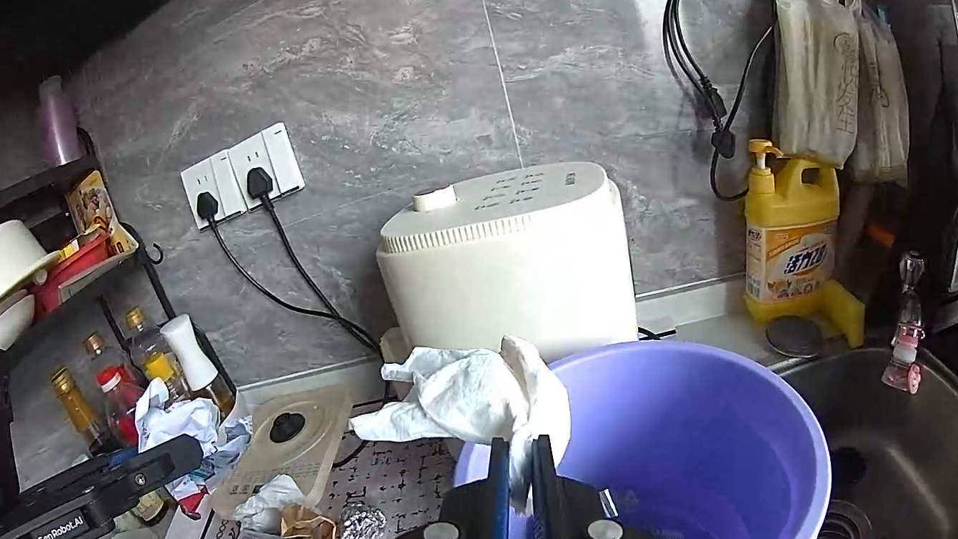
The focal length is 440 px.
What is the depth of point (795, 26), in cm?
34.1
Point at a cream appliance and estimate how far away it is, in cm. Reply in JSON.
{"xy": [524, 253], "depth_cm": 28.9}
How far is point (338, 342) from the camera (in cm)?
57.8
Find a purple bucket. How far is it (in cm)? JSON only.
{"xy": [707, 452], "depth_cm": 28.2}
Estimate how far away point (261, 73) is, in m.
0.390
